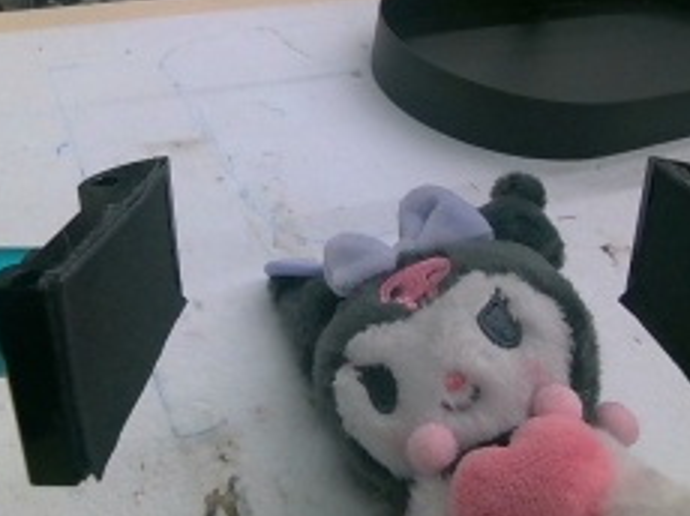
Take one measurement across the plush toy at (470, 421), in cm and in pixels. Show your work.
Physical size ≈ 6.0 cm
Edge pixels: (367, 478), (599, 351)
Size in the image = sqrt((599 - 367)^2 + (478 - 351)^2) = 264 px
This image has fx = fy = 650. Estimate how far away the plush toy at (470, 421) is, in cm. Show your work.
Depth = focal length * physical size / size in the image = 650 * 6.0 / 264 = 14.8 cm
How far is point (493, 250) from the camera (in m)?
0.156
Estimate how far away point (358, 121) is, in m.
0.302
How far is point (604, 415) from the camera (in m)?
0.140
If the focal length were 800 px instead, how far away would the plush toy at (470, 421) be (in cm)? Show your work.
Depth = focal length * physical size / size in the image = 800 * 6.0 / 264 = 18.2 cm
